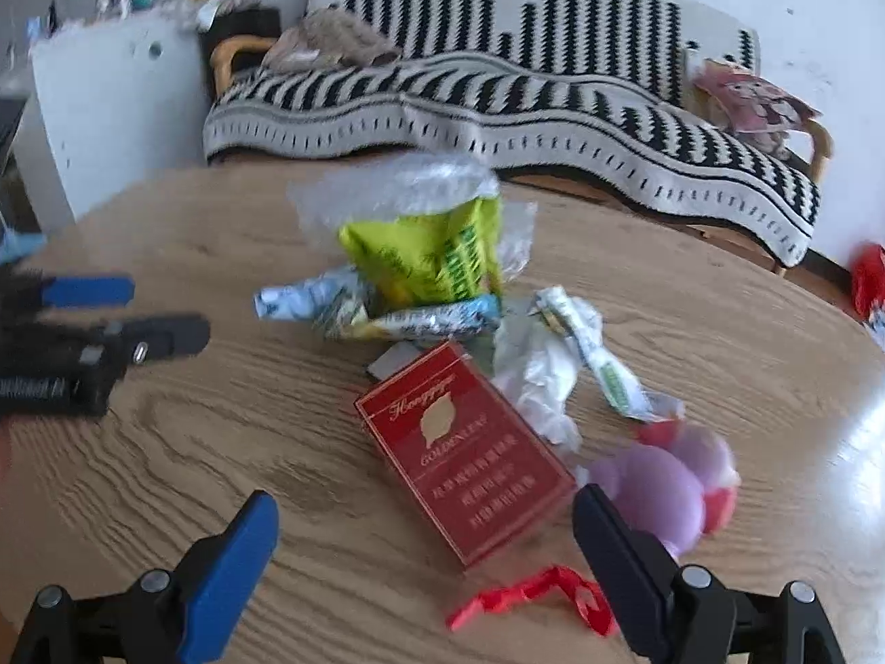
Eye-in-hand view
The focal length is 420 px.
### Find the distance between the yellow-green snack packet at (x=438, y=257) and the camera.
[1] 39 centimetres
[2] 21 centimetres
[2] 21 centimetres

